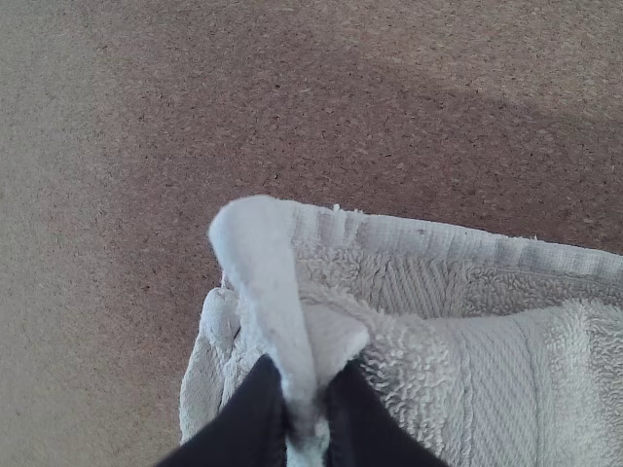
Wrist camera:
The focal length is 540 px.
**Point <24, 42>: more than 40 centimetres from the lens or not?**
No

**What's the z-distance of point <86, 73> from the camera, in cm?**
19.0 centimetres.

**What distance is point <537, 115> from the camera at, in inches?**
Estimated at 5.6 inches.

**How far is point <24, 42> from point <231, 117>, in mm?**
roughly 128 millimetres

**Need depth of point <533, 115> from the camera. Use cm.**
About 14.4 centimetres from the camera.

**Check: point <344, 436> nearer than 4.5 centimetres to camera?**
No

